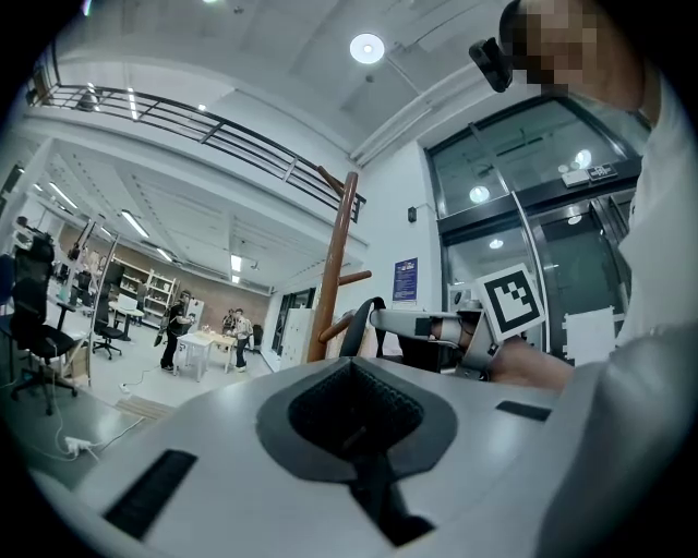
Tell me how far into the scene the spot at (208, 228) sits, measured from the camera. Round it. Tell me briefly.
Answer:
2.5 m, roughly.
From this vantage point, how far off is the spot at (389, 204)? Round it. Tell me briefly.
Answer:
Maybe 2.3 m.
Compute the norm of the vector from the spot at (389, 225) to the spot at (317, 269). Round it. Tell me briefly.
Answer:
My estimate is 1.9 m.
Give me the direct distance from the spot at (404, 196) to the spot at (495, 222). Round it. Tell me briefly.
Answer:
Around 1.2 m, point to point.
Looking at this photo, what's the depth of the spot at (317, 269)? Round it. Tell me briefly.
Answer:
Estimated at 3.5 m.
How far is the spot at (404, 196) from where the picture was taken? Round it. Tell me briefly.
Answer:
Estimated at 2.1 m.
